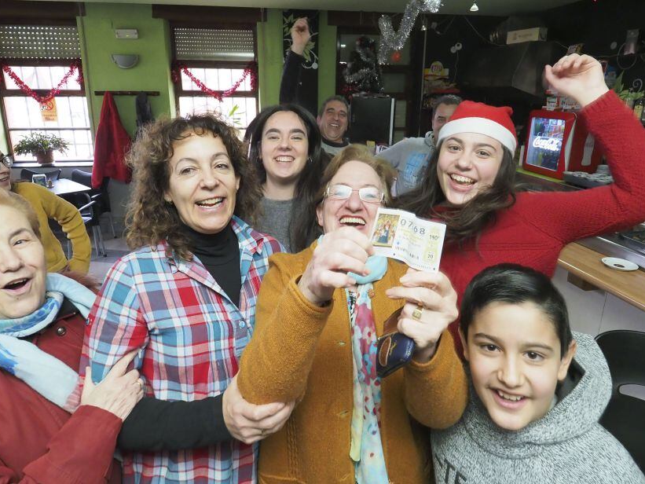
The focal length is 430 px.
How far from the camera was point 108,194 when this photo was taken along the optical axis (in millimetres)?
6584

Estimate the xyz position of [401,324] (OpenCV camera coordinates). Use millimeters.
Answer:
(160, 171, 905)

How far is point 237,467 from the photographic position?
1.25 meters

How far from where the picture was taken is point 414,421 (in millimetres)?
1214

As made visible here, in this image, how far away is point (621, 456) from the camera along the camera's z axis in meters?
1.04

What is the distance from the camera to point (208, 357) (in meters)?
1.19

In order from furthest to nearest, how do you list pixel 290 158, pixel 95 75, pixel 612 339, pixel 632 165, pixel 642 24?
pixel 95 75 → pixel 642 24 → pixel 290 158 → pixel 612 339 → pixel 632 165

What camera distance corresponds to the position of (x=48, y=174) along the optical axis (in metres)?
6.32

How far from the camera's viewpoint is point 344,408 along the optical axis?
3.76ft

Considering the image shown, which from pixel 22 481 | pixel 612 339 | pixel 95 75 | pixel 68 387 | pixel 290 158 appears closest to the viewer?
pixel 22 481

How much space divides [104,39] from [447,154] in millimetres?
6606

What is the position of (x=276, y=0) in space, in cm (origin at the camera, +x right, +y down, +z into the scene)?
(-64, -334, 597)

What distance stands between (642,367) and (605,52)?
18.6 feet

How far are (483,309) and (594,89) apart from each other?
2.66 feet

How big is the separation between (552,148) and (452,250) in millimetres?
4164

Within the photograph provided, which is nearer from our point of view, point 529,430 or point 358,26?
point 529,430

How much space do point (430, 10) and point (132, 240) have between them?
3355mm

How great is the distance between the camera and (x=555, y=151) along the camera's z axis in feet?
16.0

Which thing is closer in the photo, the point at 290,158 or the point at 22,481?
the point at 22,481

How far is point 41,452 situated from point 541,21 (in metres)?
8.01

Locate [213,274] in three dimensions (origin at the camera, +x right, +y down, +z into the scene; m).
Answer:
(-0.34, 0.10, 1.33)

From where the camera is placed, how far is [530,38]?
20.8 ft

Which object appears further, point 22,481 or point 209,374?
point 209,374
